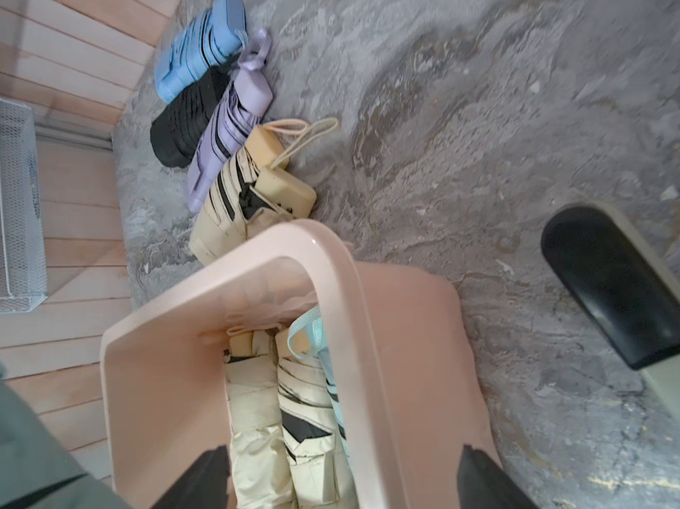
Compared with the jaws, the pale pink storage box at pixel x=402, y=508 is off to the right.
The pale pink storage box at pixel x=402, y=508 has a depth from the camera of eleven centimetres.
